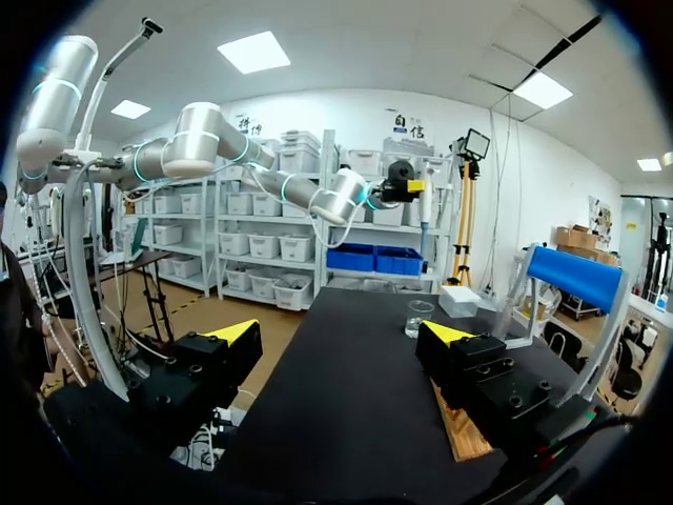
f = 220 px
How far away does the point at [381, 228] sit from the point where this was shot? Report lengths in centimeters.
185.5 centimeters

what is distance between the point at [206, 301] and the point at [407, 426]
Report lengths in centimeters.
250.1 centimeters

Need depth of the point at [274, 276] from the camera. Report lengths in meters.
2.325 meters

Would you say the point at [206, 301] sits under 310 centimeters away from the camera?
Yes

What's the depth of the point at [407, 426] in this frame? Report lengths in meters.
0.239 meters

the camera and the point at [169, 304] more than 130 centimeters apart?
Yes

